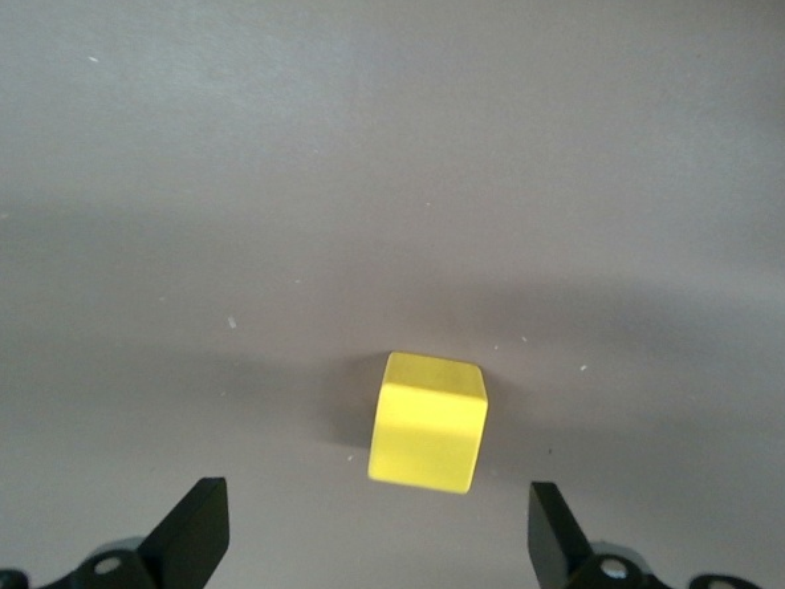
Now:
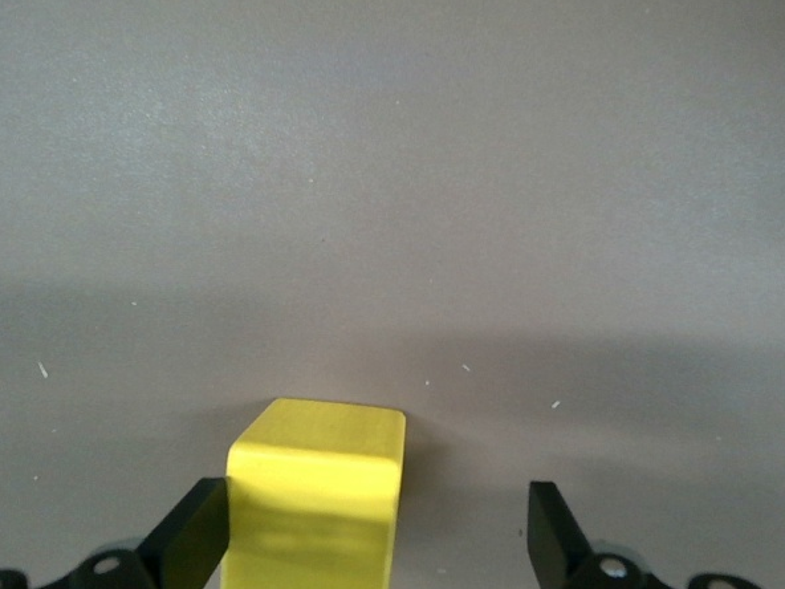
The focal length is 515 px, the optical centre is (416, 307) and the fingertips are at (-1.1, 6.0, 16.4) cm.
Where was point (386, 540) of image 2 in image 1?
[474, 448]
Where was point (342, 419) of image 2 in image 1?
[443, 370]
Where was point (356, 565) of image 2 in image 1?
[453, 462]
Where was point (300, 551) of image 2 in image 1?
[419, 451]
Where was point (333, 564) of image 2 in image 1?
[438, 461]
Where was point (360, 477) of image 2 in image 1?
[462, 409]
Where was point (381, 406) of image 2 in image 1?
[464, 361]
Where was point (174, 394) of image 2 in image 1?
[323, 345]
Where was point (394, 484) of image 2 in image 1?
[483, 415]
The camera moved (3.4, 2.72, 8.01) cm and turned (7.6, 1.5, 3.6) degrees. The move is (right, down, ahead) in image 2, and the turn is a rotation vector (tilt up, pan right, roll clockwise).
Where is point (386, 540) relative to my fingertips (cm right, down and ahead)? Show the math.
Match in image 1: (474, 448)
Lens distortion: small
Without the rotation = (474, 448) rotated by (-7.6, -1.5, -3.6) degrees = (474, 520)
Disparity in x = 474 - 386 = 88 px
Pixels from centre = 474 - 416 = 58 px
Depth = (focal length · move right - pixels from centre · move ahead) / disparity = (515 · 3.4 - 58 · 8.01) / 88 = (1751 - 464.58) / 88 = 1286.42 / 88 = 14.6 cm
Right of the camera = (x - centre x) · depth / focal length = (386 - 416) · 14.6 / 515 = -0.9 cm
Down from the camera = (y - centre y) · depth / focal length = (540 - 307) · 14.6 / 515 = 6.6 cm
From the fingertips = (right, down, depth) - fingertips = (-0.9, 6.6, 14.6) - (-1.1, 6.0, 16.4) = (0.2, 0.6, -1.8) cm
Between the fingers? yes
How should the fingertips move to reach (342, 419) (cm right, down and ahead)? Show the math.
Match in image 1: (443, 370)
Lens distortion: small
Without the rotation = (443, 370) rotated by (-7.6, -1.5, -3.6) degrees = (436, 439)
Disparity in x = 436 - 342 = 94 px
Pixels from centre = 436 - 416 = 20 px
Depth = (focal length · move right - pixels from centre · move ahead) / disparity = (515 · 3.4 - 20 · 8.01) / 94 = (1751 - 160.2) / 94 = 1590.8 / 94 = 16.9 cm
Right of the camera = (x - centre x) · depth / focal length = (342 - 416) · 16.9 / 515 = -2.4 cm
Down from the camera = (y - centre y) · depth / focal length = (419 - 307) · 16.9 / 515 = 3.7 cm
From the fingertips = (right, down, depth) - fingertips = (-2.4, 3.7, 16.9) - (-1.1, 6.0, 16.4) = (-1.3, -2.3, 0.5) cm
Between the fingers? no
